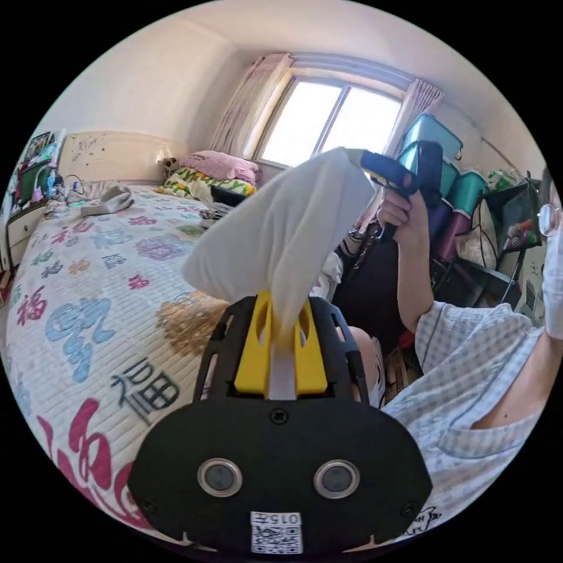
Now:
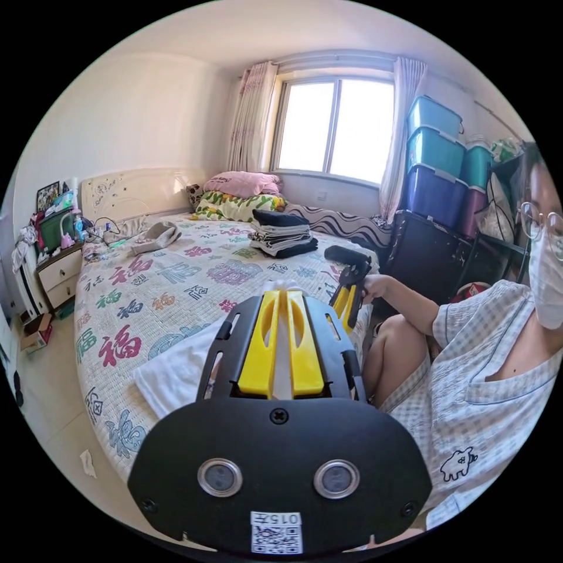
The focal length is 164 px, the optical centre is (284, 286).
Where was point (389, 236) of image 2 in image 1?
[358, 245]
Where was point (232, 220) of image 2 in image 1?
[198, 199]
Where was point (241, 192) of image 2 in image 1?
[215, 173]
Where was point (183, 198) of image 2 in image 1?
[158, 170]
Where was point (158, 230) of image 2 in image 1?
[112, 194]
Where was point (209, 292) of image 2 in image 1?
[125, 264]
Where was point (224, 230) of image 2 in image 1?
[182, 206]
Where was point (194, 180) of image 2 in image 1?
[173, 154]
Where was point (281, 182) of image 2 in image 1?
[260, 171]
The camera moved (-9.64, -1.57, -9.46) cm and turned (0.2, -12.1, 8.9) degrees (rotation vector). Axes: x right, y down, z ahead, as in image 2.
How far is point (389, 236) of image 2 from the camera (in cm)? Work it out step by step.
In image 1: (358, 245)
Lens distortion: too large to triangulate
Depth ≈ 115.0 cm
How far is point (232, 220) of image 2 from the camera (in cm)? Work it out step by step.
In image 1: (198, 199)
Lens distortion: too large to triangulate
Depth ≈ 143.2 cm
